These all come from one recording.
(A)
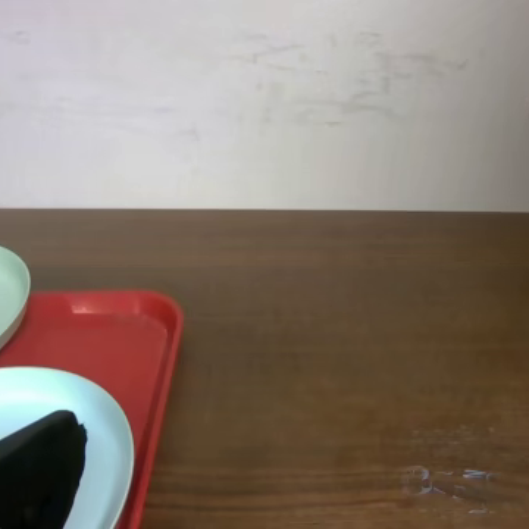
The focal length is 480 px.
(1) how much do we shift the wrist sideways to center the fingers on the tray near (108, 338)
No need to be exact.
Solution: left: 162 mm
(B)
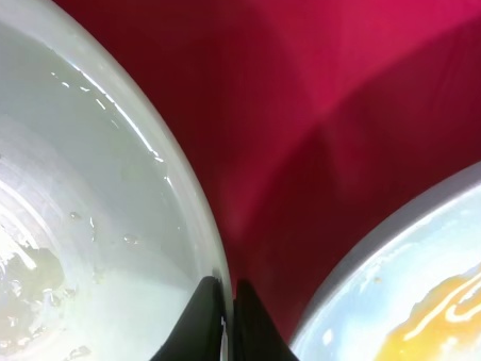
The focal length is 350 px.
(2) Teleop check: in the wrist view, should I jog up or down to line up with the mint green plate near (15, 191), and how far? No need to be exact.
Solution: up: 23 mm
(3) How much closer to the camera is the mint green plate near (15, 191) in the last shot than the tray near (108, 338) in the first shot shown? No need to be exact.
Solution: 280 mm
